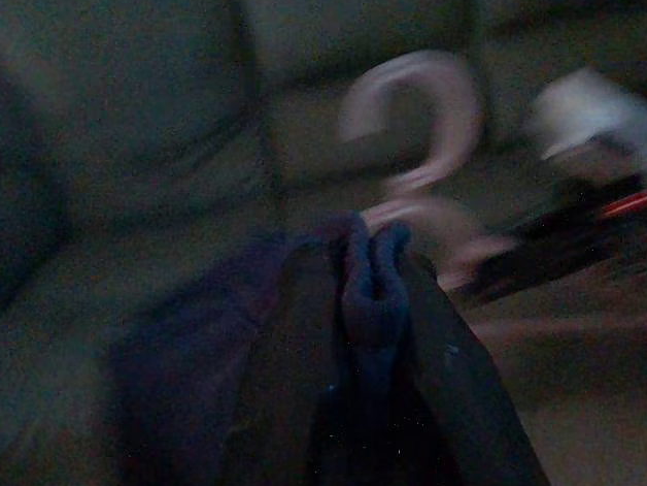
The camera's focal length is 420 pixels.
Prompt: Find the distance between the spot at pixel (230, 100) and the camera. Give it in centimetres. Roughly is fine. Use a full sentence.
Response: The distance from the camera to the spot at pixel (230, 100) is 93 centimetres.

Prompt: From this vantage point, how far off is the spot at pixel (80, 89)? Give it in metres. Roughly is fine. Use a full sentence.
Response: The spot at pixel (80, 89) sits 0.85 metres from the camera.

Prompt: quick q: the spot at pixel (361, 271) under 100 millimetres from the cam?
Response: yep

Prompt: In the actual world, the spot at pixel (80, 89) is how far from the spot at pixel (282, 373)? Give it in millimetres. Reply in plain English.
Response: Straight-line distance, the spot at pixel (80, 89) to the spot at pixel (282, 373): 990 millimetres.

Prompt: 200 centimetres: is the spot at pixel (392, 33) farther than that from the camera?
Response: nope

